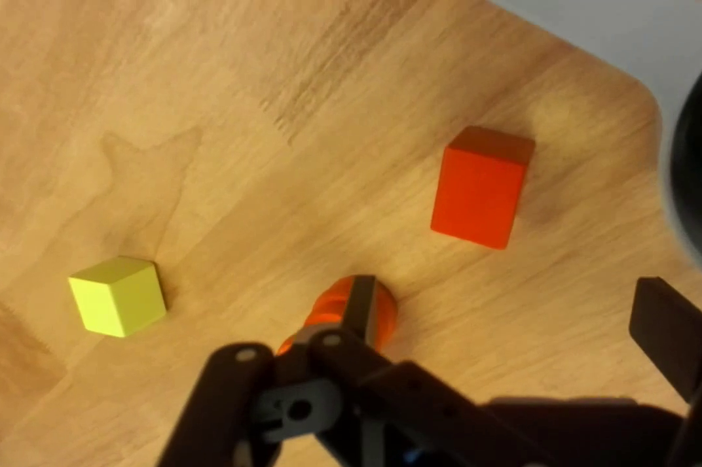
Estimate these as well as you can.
Prompt: Which would a lidar pulse from the camera bounce back from sooner: the orange block at (486, 154) or the yellow block at (116, 288)?
Response: the orange block

Prompt: With a horizontal ruler's zero at the left edge of the photo, which has the larger reading, the yellow block at (116, 288) or the orange block at (486, 154)?
Response: the orange block

Prompt: If a detector's box for the yellow block at (116, 288) landed squarely on the orange block at (486, 154), is the box displaced to the left or right of where it belongs?
Response: right

Prompt: Scanning the photo from top to bottom, which of the yellow block at (116, 288) or the orange block at (486, 154) would you reach first?
Response: the orange block

